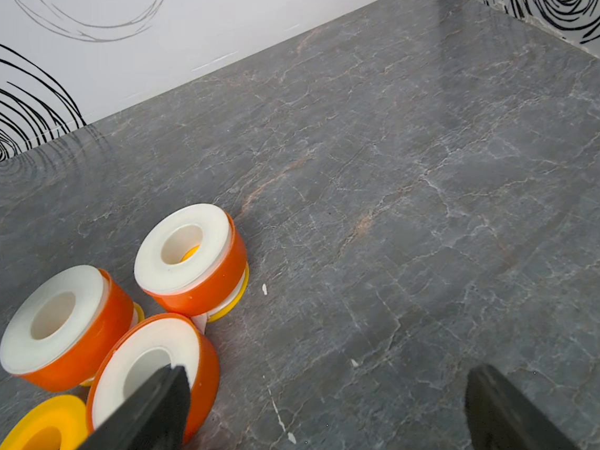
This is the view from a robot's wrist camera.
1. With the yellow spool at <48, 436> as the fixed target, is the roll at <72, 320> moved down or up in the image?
down
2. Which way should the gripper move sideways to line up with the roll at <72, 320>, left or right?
left
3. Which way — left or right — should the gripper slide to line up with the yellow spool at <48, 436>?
left
